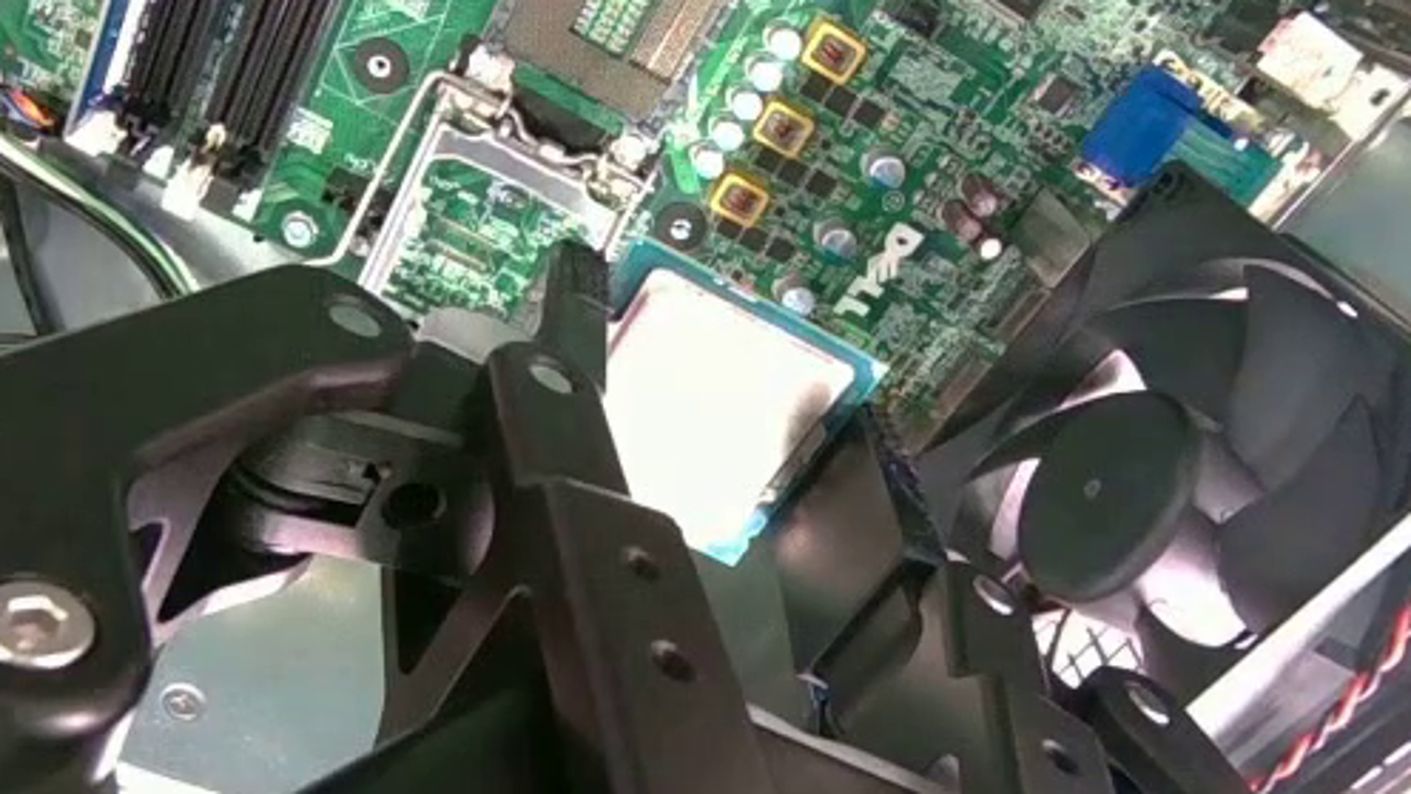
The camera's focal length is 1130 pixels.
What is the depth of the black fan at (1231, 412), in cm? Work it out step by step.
Physical span ≈ 6.0 cm
Endpoints: (1054, 599), (1336, 302)
Span in pixels = √((1336 - 1054)² + (599 - 302)²) = 410 px
Distance from the camera = focal length × physical span / span in pixels = 1130 × 6.0 / 410 = 16.5 cm
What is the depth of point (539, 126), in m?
0.245
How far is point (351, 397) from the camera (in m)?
0.101
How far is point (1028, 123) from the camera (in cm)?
24.7
